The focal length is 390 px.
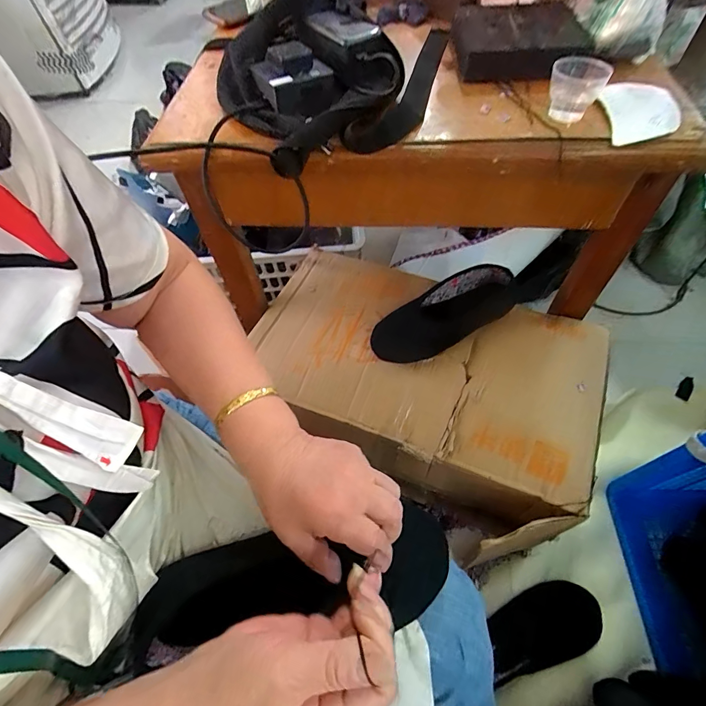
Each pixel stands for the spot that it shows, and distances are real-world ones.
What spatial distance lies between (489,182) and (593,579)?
27.33 inches

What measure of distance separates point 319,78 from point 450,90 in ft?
0.522

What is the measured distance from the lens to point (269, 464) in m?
0.292

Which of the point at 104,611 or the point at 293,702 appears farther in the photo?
the point at 104,611

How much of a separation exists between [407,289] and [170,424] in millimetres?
442

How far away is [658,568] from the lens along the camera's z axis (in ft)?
2.221

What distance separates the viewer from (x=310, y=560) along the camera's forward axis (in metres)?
0.299

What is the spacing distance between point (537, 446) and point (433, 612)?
0.281 meters

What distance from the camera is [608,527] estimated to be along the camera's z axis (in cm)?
72.9

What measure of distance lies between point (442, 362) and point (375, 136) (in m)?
0.313

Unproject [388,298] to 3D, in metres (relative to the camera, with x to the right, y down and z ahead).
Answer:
(0.062, -0.093, 0.680)

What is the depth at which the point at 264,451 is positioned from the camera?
29.6 centimetres

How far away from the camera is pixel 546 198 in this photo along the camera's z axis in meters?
0.460

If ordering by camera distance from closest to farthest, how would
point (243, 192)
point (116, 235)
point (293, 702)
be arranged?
point (293, 702), point (116, 235), point (243, 192)

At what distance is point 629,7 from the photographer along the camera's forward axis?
0.450 m

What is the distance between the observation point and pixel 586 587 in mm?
658

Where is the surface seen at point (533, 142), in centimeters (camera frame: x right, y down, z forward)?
(19.0, -22.2, 41.4)

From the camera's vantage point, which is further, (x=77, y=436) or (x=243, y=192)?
(x=243, y=192)

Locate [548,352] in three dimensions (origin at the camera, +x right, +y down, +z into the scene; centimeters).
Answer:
(29.7, -0.1, 58.2)

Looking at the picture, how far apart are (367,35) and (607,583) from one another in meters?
0.917

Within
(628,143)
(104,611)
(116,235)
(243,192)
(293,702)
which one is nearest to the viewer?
(293,702)

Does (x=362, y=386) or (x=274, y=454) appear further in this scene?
(x=362, y=386)

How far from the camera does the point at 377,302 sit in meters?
0.675
